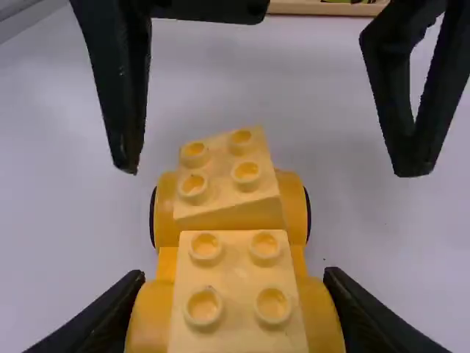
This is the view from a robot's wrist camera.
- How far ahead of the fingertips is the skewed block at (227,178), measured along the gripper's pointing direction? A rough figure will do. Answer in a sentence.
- The skewed block at (227,178) lies ahead of the gripper tips, along the gripper axis, by 1 cm.
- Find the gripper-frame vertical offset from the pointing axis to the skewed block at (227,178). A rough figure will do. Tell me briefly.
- Move the gripper 3 cm up.
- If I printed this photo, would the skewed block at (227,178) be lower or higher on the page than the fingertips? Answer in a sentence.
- The skewed block at (227,178) is higher in the photo.
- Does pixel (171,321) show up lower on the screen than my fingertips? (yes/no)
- Yes.
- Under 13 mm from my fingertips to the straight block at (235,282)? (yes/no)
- no
